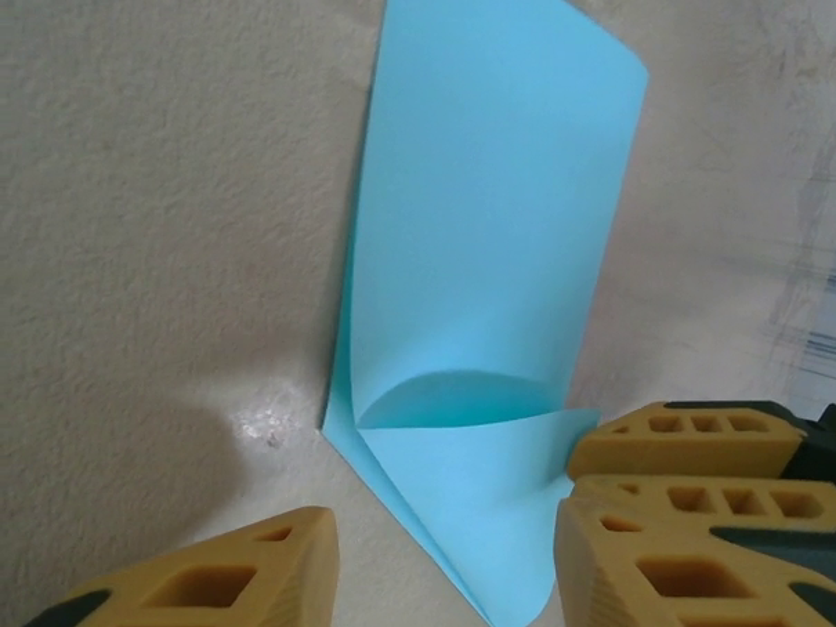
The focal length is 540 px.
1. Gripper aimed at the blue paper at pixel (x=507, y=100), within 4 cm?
Nope
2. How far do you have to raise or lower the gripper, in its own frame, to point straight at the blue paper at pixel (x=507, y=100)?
Up by 6.5 cm
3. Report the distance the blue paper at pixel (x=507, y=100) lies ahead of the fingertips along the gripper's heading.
~6.2 cm
